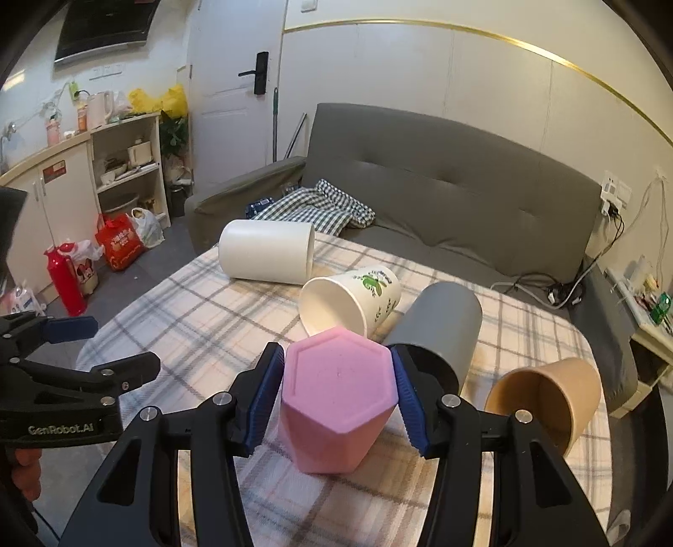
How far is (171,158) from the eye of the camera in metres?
1.514

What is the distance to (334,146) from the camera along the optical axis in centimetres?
93.0

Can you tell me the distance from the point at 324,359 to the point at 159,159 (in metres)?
1.841

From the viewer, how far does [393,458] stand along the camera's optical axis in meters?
0.153

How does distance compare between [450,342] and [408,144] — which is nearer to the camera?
[450,342]

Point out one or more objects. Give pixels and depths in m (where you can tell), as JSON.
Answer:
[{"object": "leaf print clearly", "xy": [374, 286], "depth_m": 0.218}, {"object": "bench", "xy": [202, 320], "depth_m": 0.241}, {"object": "tan cup", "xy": [547, 396]}, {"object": "grey cylindrical cup", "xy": [442, 324], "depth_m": 0.175}, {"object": "pink hexagonal plastic cup", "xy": [339, 400], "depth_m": 0.091}]

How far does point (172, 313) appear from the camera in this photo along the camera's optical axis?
0.789 ft

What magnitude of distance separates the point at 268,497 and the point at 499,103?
112.6 cm

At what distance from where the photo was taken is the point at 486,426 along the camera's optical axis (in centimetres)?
6.4

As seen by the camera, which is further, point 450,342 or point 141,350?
point 141,350

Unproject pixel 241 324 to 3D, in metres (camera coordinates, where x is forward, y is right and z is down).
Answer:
(0.244, -0.096, 0.042)

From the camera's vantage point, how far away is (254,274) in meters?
0.279

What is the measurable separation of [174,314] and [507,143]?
96.5 cm

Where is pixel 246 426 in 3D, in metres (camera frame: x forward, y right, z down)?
(0.065, -0.027, 0.043)

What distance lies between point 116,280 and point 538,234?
190.4cm

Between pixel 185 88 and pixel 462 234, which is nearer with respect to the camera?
pixel 462 234

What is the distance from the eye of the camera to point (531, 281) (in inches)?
28.35

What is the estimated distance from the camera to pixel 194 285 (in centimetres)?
28.2
